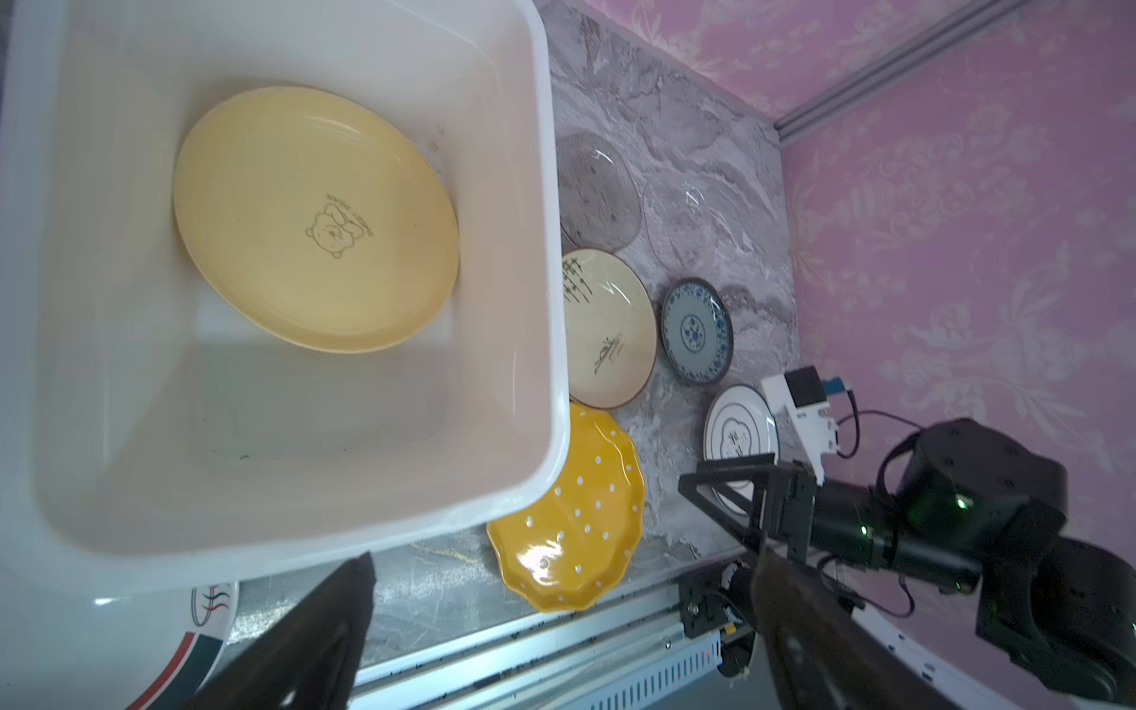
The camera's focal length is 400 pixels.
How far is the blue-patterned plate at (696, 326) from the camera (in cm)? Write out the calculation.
True size ≈ 14.7 cm
Edges: (690, 278), (703, 384)
Size in the image = √((703 − 690)² + (384 − 278)²) = 107 px
Depth = focal length × true size ÷ size in the image = 400 × 14.7 ÷ 107 = 55.0 cm
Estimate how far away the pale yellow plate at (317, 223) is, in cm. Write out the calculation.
True size ≈ 18.4 cm
Edges: (231, 305), (402, 134)
Size in the image = √((402 − 231)² + (305 − 134)²) = 242 px
Depth = focal length × true size ÷ size in the image = 400 × 18.4 ÷ 242 = 30.4 cm
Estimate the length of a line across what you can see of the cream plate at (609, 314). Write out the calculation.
True size ≈ 17.6 cm
Edges: (606, 252), (616, 407)
Size in the image = √((616 − 606)² + (407 − 252)²) = 155 px
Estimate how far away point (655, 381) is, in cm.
54.3
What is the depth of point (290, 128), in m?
0.306
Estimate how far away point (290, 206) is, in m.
0.308
